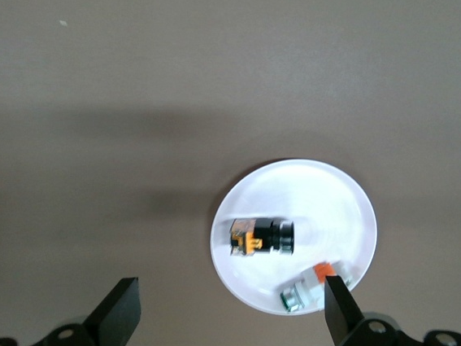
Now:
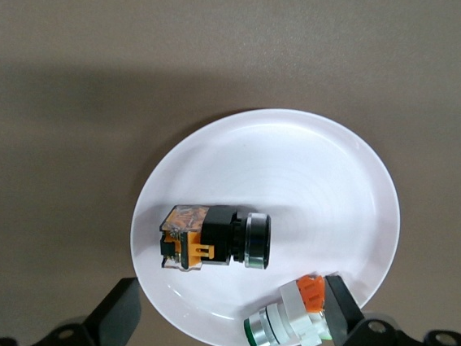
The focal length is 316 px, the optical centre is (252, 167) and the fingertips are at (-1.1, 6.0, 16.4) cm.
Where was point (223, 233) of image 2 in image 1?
[267, 233]
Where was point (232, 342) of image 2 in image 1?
[273, 307]
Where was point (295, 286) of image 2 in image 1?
[312, 270]
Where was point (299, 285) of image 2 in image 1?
[315, 269]
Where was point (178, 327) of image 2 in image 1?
[237, 297]
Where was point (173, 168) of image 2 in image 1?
[235, 195]
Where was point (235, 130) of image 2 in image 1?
[271, 172]
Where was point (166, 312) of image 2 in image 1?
[231, 285]
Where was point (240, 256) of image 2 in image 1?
[277, 247]
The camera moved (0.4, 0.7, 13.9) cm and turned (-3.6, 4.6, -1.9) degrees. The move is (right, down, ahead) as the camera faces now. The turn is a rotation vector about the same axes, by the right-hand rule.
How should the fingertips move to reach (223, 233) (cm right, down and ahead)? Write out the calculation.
Match in image 1: (267, 233)
Lens distortion: small, but the parallax is too slight for a reliable depth
Estimated depth ≈ 18.8 cm
Right of the camera = (x − centre x) × depth ÷ focal length = (223 − 252) × 18.8 ÷ 316 = -1.7 cm
Down from the camera = (y − centre y) × depth ÷ focal length = (233 − 167) × 18.8 ÷ 316 = 3.9 cm
Offset = (right, down, depth) − fingertips = (-1.7, 3.9, 18.8) − (-1.1, 6.0, 16.4) = (-0.6, -2.1, 2.4) cm
Would the fingertips close on that exact spot? no
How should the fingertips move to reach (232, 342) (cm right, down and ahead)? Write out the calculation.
Match in image 1: (273, 307)
Lens distortion: small
Without the rotation = (273, 307) rotated by (3.6, -4.6, 1.9) degrees = (243, 284)
Shift in y = 284 − 342 = -58 px
Pixels from centre = 284 − 167 = 117 px
Depth = (focal length × move down − pixels from centre × move ahead) ÷ shift = (316 × 0.7 − 117 × 13.9) ÷ (-58) = (221.2 − 1626.3) ÷ (-58) = -1405.1 ÷ (-58) = 24.2 cm
Right of the camera = (x − centre x) × depth ÷ focal length = (232 − 252) × 24.2 ÷ 316 = -1.5 cm
Down from the camera = (y − centre y) × depth ÷ focal length = (342 − 167) × 24.2 ÷ 316 = 13.4 cm
Offset = (right, down, depth) − fingertips = (-1.5, 13.4, 24.2) − (-1.1, 6.0, 16.4) = (-0.4, 7.4, 7.8) cm
Would the fingertips close on that exact spot? no
